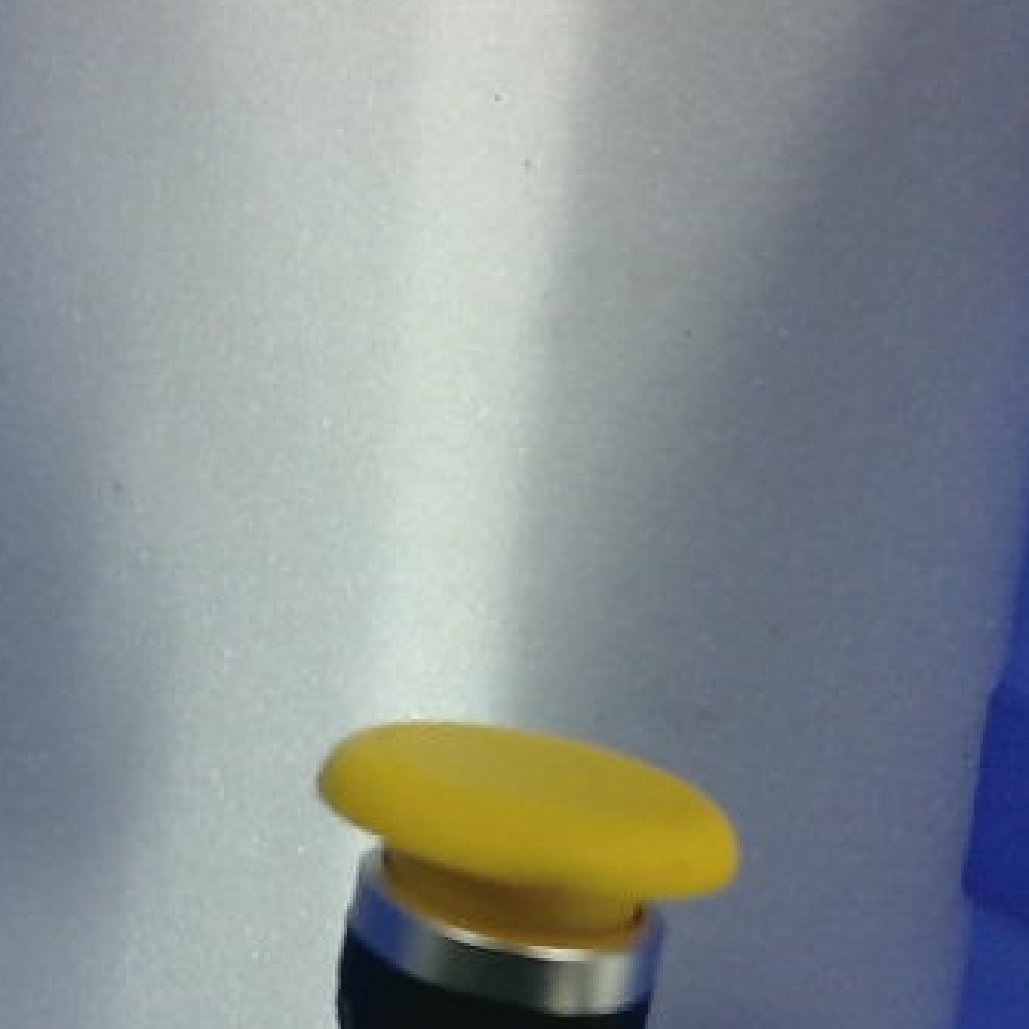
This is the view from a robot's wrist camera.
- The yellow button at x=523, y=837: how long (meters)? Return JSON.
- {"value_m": 0.041}
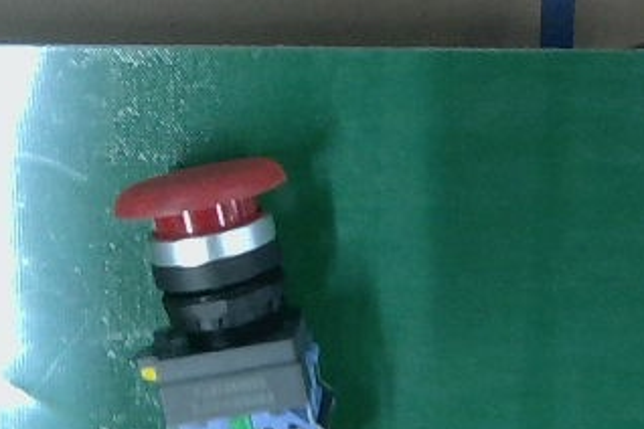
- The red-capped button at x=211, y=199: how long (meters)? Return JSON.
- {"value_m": 0.038}
